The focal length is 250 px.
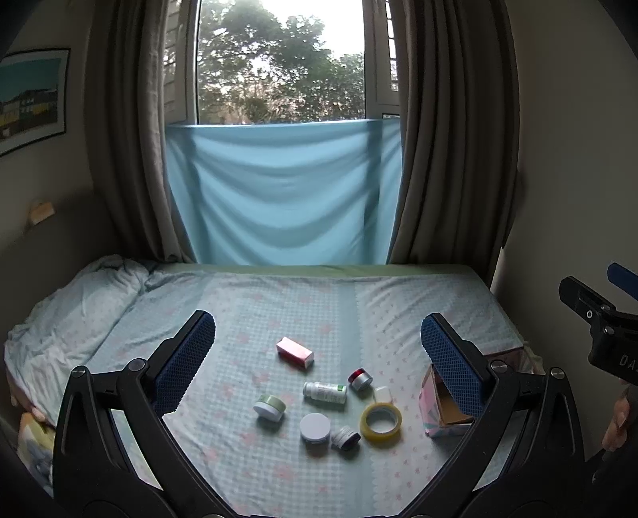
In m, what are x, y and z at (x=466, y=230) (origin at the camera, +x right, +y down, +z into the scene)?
(0.666, -0.082, 0.955)

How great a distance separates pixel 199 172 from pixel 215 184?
10.8 centimetres

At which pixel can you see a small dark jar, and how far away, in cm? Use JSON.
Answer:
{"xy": [345, 437], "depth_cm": 40.2}

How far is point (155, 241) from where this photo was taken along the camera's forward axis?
3.316 ft

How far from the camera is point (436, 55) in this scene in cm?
60.9

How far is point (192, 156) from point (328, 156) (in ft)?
2.140

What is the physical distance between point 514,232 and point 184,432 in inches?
53.99

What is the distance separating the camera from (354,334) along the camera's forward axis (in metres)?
0.734

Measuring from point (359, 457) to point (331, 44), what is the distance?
146.9 cm

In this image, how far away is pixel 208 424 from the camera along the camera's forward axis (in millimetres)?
436

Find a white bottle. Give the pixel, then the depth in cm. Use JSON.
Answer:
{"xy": [324, 391], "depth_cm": 51.9}

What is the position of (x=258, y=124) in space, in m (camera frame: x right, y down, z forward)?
(-0.267, -0.557, 0.976)

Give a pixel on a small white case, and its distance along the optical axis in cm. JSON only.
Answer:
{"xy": [383, 395], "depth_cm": 52.8}

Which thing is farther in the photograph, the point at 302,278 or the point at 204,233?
the point at 204,233

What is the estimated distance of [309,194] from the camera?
1087 millimetres

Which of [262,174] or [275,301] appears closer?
[275,301]

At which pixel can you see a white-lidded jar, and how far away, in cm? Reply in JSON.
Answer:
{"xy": [315, 427], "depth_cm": 42.6}

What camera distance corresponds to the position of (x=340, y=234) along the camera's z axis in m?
1.172

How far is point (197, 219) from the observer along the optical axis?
1.144 metres

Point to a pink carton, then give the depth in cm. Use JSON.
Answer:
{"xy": [295, 352], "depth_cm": 63.1}

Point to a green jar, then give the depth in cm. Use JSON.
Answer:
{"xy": [270, 407], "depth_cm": 45.4}

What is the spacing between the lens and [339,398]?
50.4cm

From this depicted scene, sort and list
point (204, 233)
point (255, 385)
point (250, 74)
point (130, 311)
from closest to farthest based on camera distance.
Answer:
point (255, 385), point (130, 311), point (250, 74), point (204, 233)
